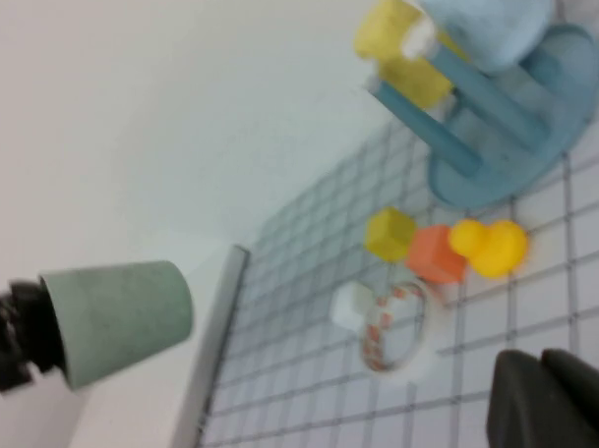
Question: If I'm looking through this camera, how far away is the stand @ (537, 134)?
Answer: 43.8 cm.

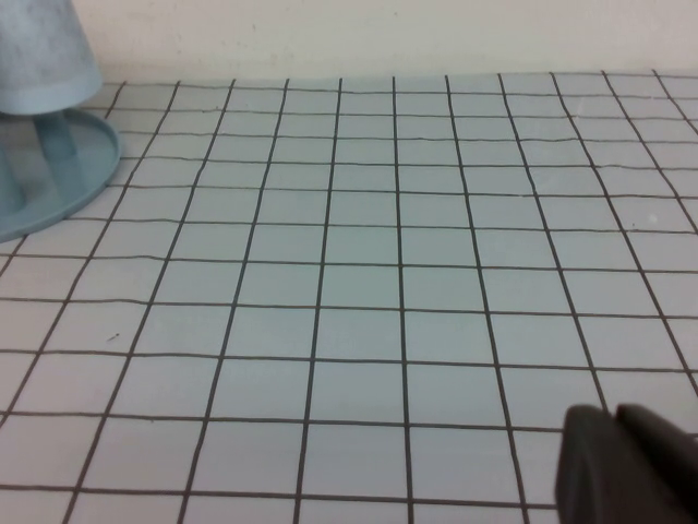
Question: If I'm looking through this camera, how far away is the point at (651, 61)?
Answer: 56.6 cm.

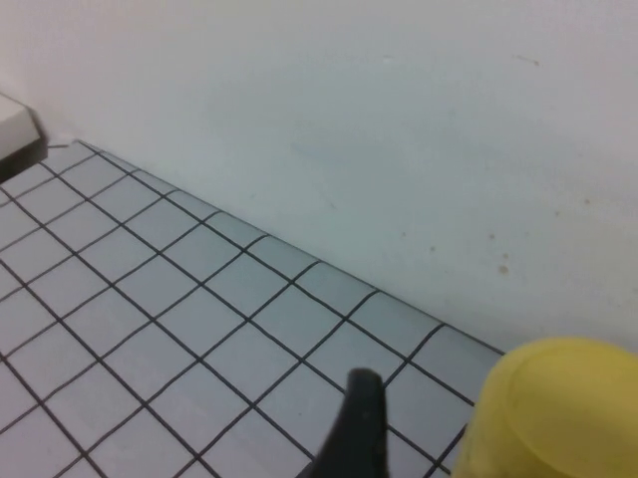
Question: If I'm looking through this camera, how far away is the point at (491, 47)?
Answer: 24.3 cm.

